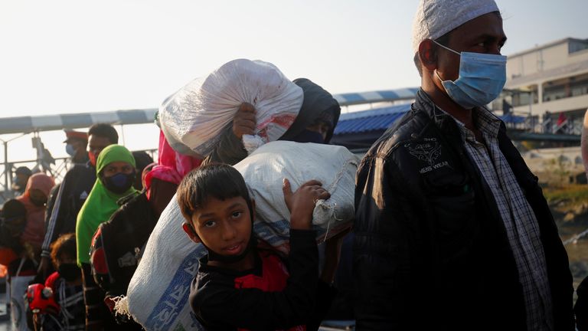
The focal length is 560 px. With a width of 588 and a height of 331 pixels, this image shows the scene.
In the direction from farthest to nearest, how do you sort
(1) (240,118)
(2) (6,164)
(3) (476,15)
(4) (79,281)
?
(2) (6,164) > (4) (79,281) > (1) (240,118) > (3) (476,15)

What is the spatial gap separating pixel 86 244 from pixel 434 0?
2.80 metres

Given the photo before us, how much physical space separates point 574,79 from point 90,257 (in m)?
42.8

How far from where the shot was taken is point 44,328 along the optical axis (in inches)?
168

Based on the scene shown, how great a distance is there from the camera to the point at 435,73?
1.85 m

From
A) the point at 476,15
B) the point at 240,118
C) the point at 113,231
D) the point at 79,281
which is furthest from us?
the point at 79,281

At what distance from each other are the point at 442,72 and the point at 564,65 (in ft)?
150

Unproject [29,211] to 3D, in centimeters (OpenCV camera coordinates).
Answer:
(-262, 46, 560)

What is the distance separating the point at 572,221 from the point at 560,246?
84.3ft

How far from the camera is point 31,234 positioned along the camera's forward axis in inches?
213

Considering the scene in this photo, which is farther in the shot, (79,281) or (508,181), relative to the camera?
(79,281)

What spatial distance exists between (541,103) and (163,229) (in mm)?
44612

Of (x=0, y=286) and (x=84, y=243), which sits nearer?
(x=84, y=243)

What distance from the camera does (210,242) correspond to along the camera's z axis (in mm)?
1776

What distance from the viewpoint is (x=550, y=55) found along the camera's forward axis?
4412 cm

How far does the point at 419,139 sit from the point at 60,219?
3.61m

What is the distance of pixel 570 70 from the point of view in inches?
1565

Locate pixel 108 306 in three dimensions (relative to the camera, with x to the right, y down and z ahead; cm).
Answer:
(-108, 81, 327)

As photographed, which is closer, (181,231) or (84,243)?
(181,231)

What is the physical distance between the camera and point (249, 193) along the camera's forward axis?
6.14 feet

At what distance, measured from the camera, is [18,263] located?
17.7ft

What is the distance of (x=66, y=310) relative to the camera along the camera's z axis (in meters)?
4.20

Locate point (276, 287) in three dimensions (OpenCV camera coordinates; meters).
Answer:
(-0.06, 0.40, 1.87)
